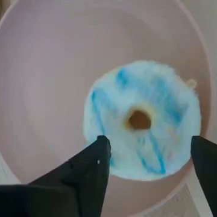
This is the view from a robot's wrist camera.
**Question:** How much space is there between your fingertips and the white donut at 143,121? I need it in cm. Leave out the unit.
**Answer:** 1.4

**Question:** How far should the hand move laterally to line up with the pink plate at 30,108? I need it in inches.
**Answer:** left 4.0

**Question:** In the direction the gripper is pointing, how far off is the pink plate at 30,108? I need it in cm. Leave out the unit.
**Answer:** 6.5

